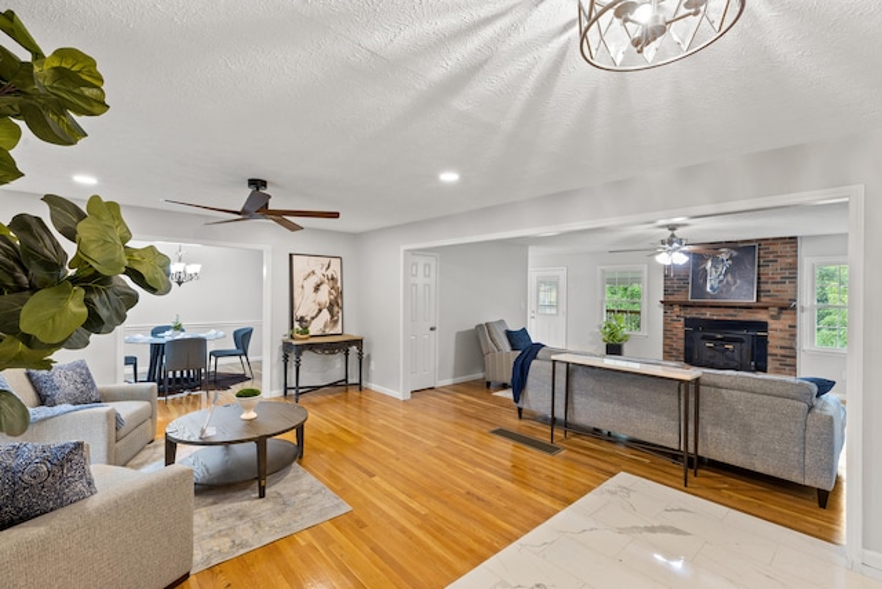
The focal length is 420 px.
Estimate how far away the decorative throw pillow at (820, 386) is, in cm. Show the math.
Endpoints: (798, 378), (835, 382)
Actual span ≈ 28.4 cm
Apparent span = √((835 - 798)² + (382 - 378)²) = 37 px
Depth = focal length × actual span / apparent span = 420 × 28.4 / 37 = 322.4 cm
